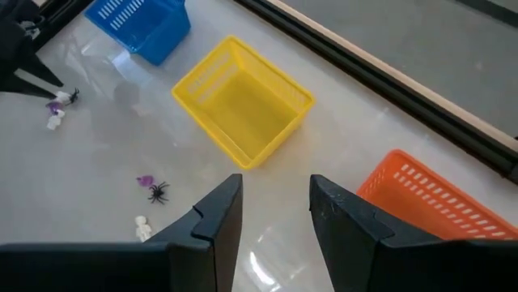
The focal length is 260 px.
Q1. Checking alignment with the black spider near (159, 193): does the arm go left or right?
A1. That's left.

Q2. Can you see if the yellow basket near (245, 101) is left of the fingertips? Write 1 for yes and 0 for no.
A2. 1

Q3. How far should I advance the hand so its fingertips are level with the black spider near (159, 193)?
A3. Approximately 21.7 cm.

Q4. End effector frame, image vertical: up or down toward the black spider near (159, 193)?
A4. Down from the camera's view.

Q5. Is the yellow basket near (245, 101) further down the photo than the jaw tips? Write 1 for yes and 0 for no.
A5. 0.

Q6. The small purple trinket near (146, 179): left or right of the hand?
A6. Left, no doubt.

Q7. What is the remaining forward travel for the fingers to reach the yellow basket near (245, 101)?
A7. Around 27.1 cm to go.

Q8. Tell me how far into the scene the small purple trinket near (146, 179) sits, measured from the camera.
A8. That's 37.0 cm.

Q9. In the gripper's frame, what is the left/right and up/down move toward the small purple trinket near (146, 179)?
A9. It's 16.6 cm to the left and 12.0 cm down in the gripper's frame.

